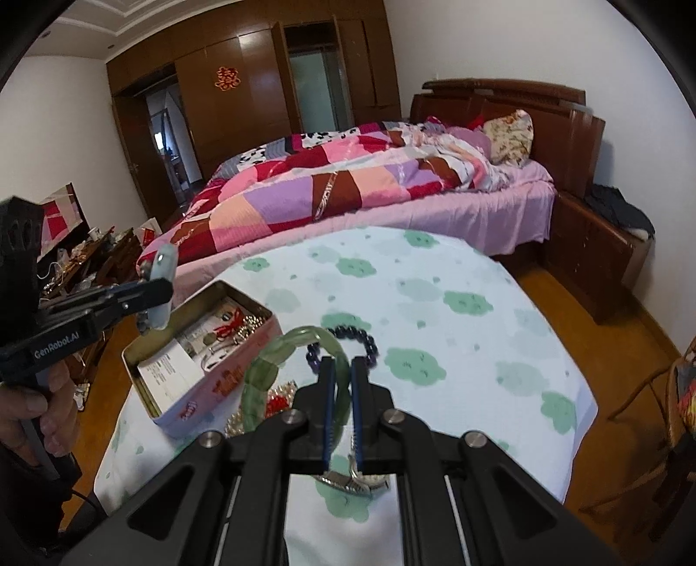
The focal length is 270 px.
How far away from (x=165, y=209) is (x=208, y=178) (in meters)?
0.927

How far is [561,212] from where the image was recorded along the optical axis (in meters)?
0.933

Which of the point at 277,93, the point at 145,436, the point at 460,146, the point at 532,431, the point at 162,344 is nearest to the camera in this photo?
the point at 532,431

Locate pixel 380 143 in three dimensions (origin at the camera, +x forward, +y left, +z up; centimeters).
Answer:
(120.1, -21.2, 79.3)

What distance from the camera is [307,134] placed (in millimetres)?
1895

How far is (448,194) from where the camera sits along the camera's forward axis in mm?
979

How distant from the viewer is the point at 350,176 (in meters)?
0.958

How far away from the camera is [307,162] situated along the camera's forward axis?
1.084m

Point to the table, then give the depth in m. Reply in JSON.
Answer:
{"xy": [479, 348], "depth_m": 0.270}

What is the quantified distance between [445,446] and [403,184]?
1054 mm

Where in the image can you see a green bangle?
[279,348]

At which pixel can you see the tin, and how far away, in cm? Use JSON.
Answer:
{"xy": [205, 383], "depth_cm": 24.9}

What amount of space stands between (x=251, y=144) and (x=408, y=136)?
2200 mm

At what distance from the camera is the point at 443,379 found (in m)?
0.255

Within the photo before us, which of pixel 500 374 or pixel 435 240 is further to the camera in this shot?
pixel 435 240

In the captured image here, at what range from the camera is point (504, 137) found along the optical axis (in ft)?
3.568

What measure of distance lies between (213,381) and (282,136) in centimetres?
325.9

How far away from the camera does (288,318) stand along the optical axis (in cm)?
36.9

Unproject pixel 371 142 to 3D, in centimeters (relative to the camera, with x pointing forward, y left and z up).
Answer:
(118.9, -16.1, 79.0)

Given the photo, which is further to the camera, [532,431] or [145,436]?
[145,436]
